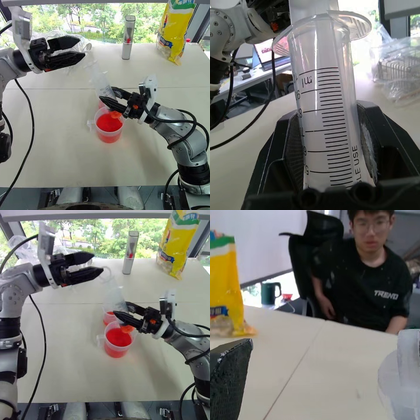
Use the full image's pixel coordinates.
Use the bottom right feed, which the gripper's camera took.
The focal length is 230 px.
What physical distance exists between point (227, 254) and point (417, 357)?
514 millimetres

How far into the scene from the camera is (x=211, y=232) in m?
0.504

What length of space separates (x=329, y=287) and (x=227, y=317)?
0.670 metres

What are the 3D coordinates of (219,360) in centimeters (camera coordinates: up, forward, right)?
(-1.4, 7.1, -3.0)

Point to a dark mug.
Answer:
(269, 293)

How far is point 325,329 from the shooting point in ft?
2.380

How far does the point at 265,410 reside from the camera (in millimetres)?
393

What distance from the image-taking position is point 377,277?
1.058 meters

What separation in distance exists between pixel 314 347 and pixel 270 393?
20.8 cm

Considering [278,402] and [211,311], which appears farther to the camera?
[211,311]

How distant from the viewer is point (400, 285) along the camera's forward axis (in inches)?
42.00

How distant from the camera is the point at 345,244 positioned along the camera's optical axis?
3.506 ft

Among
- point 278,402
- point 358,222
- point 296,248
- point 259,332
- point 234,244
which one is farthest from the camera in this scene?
point 296,248

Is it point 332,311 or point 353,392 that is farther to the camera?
point 332,311

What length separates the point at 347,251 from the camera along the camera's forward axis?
1.061 metres

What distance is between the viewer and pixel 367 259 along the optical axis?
1.039 meters

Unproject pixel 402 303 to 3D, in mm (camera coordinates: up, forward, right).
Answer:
(50, 1080, 400)

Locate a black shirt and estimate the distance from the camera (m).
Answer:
[372, 287], 1.068 m

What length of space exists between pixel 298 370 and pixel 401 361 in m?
0.411

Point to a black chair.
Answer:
[313,246]
